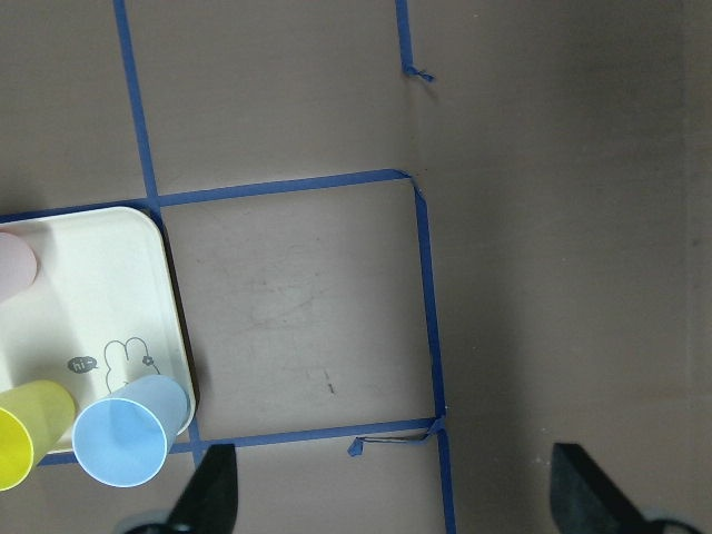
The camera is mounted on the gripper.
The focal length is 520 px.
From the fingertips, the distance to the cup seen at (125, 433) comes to 39cm.
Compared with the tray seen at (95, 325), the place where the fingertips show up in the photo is lower.
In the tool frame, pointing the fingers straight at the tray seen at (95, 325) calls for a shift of 26cm left and 3cm down.
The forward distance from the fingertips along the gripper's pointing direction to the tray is 32cm.
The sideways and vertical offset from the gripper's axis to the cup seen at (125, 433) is 23cm left and 13cm down.
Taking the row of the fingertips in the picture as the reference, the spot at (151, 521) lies below it.
